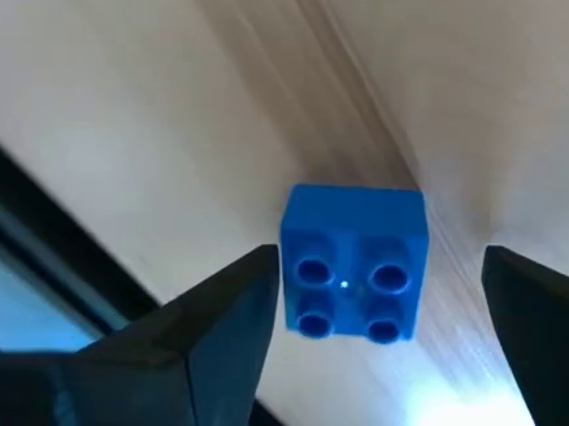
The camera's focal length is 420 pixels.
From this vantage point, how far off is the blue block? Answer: 91 mm
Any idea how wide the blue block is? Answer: 31 mm
